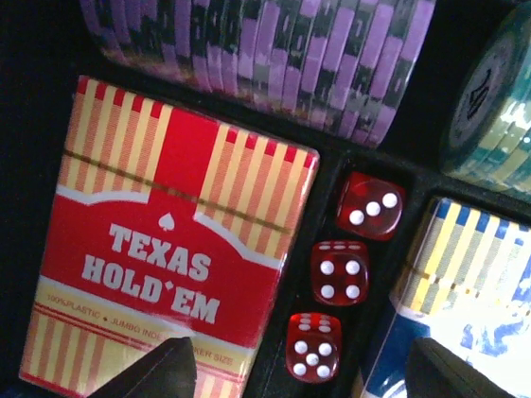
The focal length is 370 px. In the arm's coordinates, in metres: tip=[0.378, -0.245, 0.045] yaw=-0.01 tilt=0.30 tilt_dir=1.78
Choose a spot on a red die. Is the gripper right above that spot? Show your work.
Red die: pixel (314, 332)
Going straight down, the gripper lands at: (304, 342)
Offset right in the picture ~ 0.003 m
Offset up in the picture ~ 0.002 m
Picture right, in the arm's axes = (cos(yaw), sin(yaw)) = (cos(-0.01), sin(-0.01)) = (1.000, -0.010)
Picture up, in the arm's axes = (-sin(yaw), cos(yaw)) = (0.010, 1.000)
Move = offset right * picture right + offset up * picture up = 0.003 * (1.000, -0.010) + 0.002 * (0.010, 1.000) = (0.003, 0.002) m
Goal = tip + move = (0.378, -0.245) + (0.003, 0.002) = (0.381, -0.243) m
Distance to move = sqrt(0.003**2 + 0.002**2) = 0.004 m
Lined up (within 0.02 m)? 0.004 < 0.02, so yes
